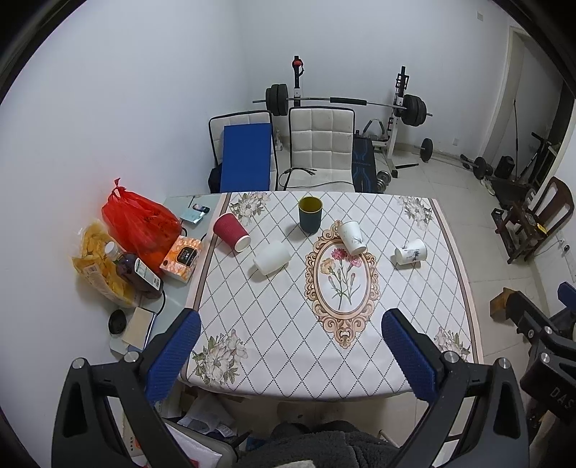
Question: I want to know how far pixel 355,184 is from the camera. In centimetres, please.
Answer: 178.0cm.

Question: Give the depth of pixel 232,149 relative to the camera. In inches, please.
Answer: 48.4in.

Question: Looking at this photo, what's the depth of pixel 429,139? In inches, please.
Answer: 80.9in.

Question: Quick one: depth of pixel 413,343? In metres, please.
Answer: 0.083m.

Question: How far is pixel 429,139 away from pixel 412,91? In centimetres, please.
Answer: 64.5cm.

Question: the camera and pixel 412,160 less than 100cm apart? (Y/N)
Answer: N.

